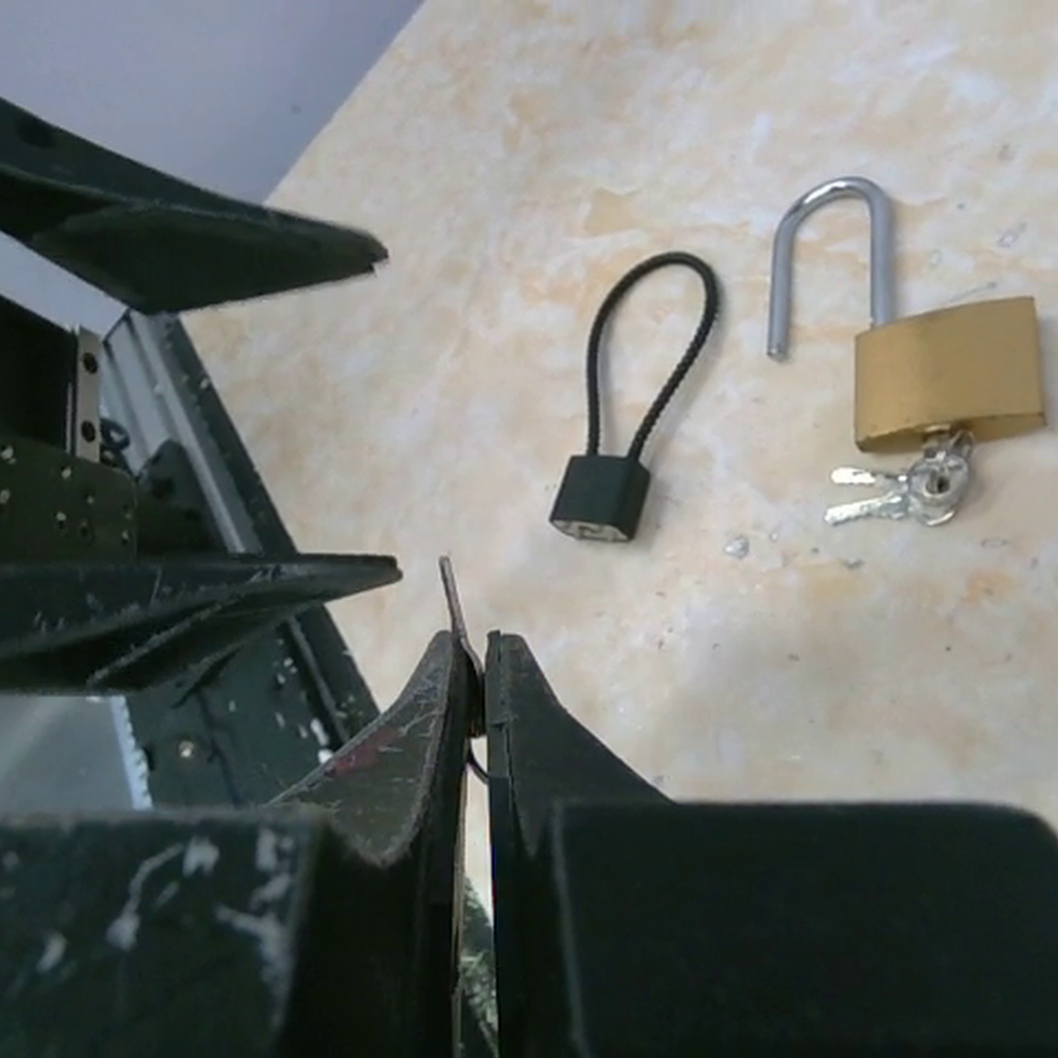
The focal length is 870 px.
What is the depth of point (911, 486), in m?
0.282
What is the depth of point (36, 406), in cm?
22.9
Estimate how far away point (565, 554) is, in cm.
36.7
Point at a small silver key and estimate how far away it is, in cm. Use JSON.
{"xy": [929, 494], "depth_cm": 27.7}
